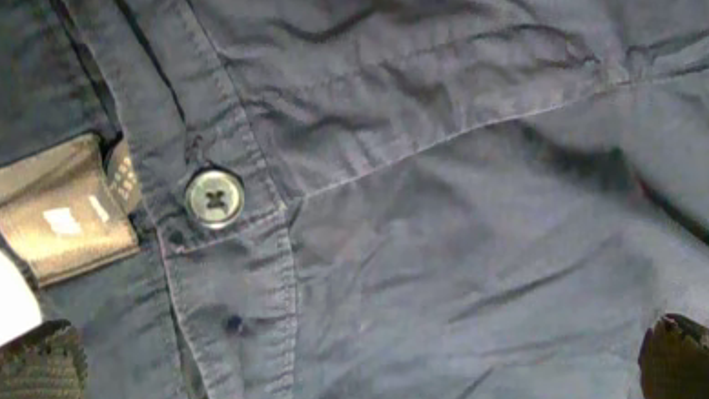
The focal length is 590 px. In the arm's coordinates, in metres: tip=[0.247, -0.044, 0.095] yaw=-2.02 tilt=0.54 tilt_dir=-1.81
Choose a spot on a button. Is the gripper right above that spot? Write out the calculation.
Button: at (212, 190)
Spot straight below the gripper: (184, 144)
Gap right in the image ≈ 0.006 m
Gap up in the image ≈ -0.016 m
Image right, in the arm's axes = (cos(yaw), sin(yaw)) = (cos(-2.02), sin(-2.02)) = (-0.434, -0.901)
Image up, in the arm's axes = (-sin(yaw), cos(yaw)) = (0.901, -0.434)
Move = gap right · image right + gap up · image up = 0.006 · (-0.434, -0.901) + (-0.016) · (0.901, -0.434) = (-0.017, 0.002) m
New position = tip + move = (0.247, -0.044) + (-0.017, 0.002) = (0.230, -0.042) m
Distance to move = √((-0.017)² + 0.002²) = 0.017 m
Lined up (within 0.02 m)? 0.017 < 0.02, so yes
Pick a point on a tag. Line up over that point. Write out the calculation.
Tag: at (59, 214)
Spot straight below the gripper: (184, 144)
Gap right in the image ≈ -0.037 m
Gap up in the image ≈ -0.015 m
Image right, in the arm's axes = (cos(yaw), sin(yaw)) = (cos(-2.02), sin(-2.02)) = (-0.434, -0.901)
Image up, in the arm's axes = (-sin(yaw), cos(yaw)) = (0.901, -0.434)
Move = gap right · image right + gap up · image up = -0.037 · (-0.434, -0.901) + (-0.015) · (0.901, -0.434) = (0.003, 0.040) m
New position = tip + move = (0.247, -0.044) + (0.003, 0.040) = (0.250, -0.004) m
Distance to move = √(0.003² + 0.040²) = 0.040 m
Lined up before the move (within 0.02 m)? 0.040 ≥ 0.02, so no
